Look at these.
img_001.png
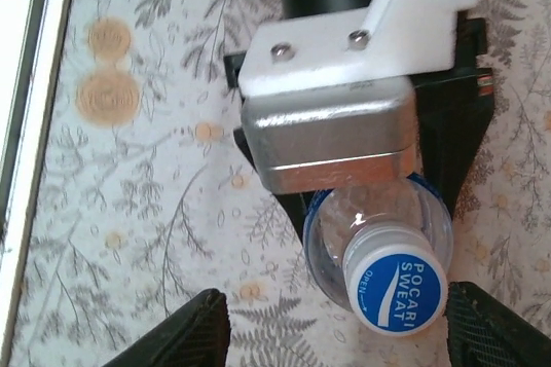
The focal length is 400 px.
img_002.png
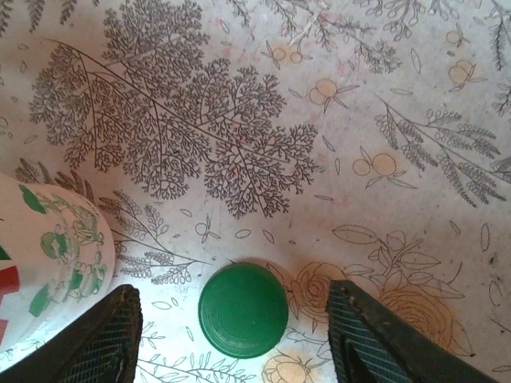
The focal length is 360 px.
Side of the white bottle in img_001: right.
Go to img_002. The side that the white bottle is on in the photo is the left.
